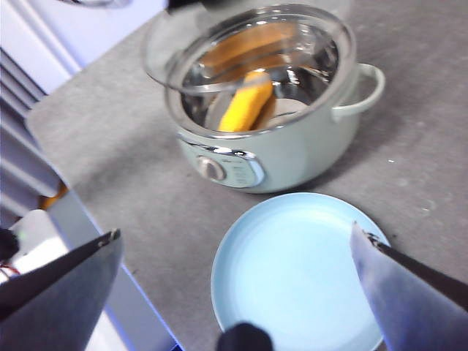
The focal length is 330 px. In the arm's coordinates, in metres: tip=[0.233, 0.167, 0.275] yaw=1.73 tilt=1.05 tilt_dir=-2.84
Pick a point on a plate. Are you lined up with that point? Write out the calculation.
Plate: pixel (285, 278)
Going straight down, the gripper lands: below the image
Error right in the image ≈ -0.006 m
Error up in the image ≈ 0.077 m
Image right, in the arm's axes = (cos(yaw), sin(yaw)) = (cos(1.73), sin(1.73)) = (-0.159, 0.987)
Image up, in the arm's axes = (-sin(yaw), cos(yaw)) = (-0.987, -0.159)
Move = error right × image right + error up × image up = -0.006 × (-0.159, 0.987) + 0.077 × (-0.987, -0.159) = (-0.075, -0.018) m
Goal = tip + move = (0.233, 0.167) + (-0.075, -0.018) = (0.158, 0.149) m
Distance to move = √((-0.075)² + (-0.018)²) = 0.077 m
Lined up (within 0.02 m)? 0.077 ≥ 0.02, so no
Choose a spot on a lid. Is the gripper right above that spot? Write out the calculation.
Lid: pixel (221, 40)
Going straight down, the gripper lands: below the image
Error right in the image ≈ -0.056 m
Error up in the image ≈ 0.380 m
Image right, in the arm's axes = (cos(yaw), sin(yaw)) = (cos(1.73), sin(1.73)) = (-0.159, 0.987)
Image up, in the arm's axes = (-sin(yaw), cos(yaw)) = (-0.987, -0.159)
Move = error right × image right + error up × image up = -0.056 × (-0.159, 0.987) + 0.380 × (-0.987, -0.159) = (-0.366, -0.116) m
Goal = tip + move = (0.233, 0.167) + (-0.366, -0.116) = (-0.133, 0.051) m
Distance to move = √((-0.366)² + (-0.116)²) = 0.384 m
Lined up (within 0.02 m)? 0.384 ≥ 0.02, so no
